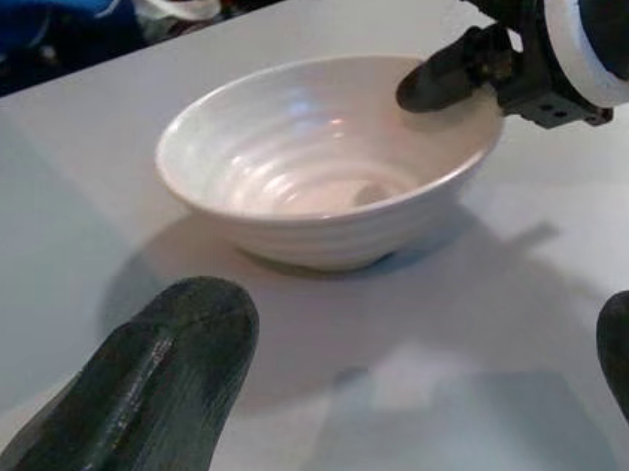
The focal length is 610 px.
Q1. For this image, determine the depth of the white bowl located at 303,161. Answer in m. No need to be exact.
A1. The white bowl located at 303,161 sits 0.34 metres from the camera.

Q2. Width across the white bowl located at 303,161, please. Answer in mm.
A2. Width-wise, the white bowl located at 303,161 comes in at 140 millimetres.

